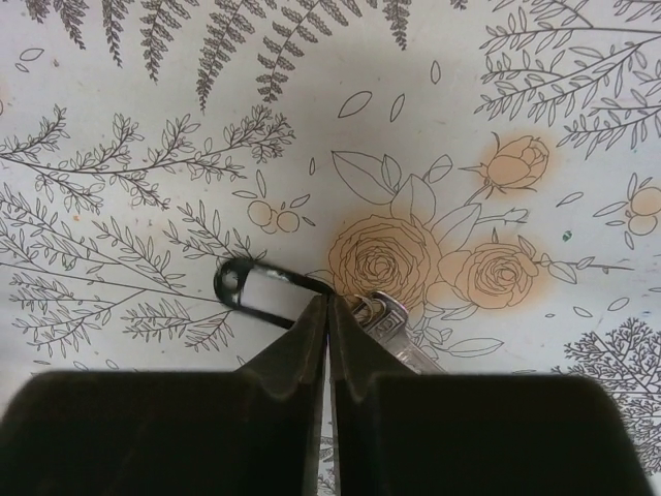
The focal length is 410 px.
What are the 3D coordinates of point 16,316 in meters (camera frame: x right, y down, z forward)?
(-0.137, 0.028, 0.174)

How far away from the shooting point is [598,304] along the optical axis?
145 millimetres

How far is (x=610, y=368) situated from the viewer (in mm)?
153

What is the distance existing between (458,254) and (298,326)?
2.60 inches

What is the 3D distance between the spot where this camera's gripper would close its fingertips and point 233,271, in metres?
0.038

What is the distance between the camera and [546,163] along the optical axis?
0.130 m

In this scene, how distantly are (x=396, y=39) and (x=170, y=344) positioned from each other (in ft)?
0.471

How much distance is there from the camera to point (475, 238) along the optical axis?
0.141 metres

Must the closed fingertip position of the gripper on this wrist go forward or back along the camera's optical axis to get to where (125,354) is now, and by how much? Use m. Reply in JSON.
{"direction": "forward", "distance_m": 0.026}

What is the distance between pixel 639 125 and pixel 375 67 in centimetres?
8.3

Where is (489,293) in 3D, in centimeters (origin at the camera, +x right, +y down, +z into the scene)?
(5.8, 1.5, 14.8)

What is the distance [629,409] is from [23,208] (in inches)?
9.85

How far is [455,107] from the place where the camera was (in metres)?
0.126

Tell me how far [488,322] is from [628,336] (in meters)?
0.051

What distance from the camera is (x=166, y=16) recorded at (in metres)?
0.125

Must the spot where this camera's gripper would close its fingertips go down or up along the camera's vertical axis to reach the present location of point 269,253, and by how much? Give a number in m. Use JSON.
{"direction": "up", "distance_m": 0.019}

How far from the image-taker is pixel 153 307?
0.165 m

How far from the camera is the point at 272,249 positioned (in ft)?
0.493

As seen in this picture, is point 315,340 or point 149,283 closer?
point 315,340

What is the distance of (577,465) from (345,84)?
0.394 ft

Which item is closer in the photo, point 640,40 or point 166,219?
point 640,40

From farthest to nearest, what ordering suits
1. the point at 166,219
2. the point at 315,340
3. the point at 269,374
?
the point at 166,219, the point at 315,340, the point at 269,374

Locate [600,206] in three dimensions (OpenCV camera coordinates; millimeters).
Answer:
(89, -15, 132)

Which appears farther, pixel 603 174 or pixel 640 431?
pixel 640 431

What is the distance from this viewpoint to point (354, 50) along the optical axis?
12.3cm

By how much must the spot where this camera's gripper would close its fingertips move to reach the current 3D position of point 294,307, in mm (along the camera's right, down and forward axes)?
(-13, 2, 9)

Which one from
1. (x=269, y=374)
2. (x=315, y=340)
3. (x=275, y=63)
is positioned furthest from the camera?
(x=275, y=63)
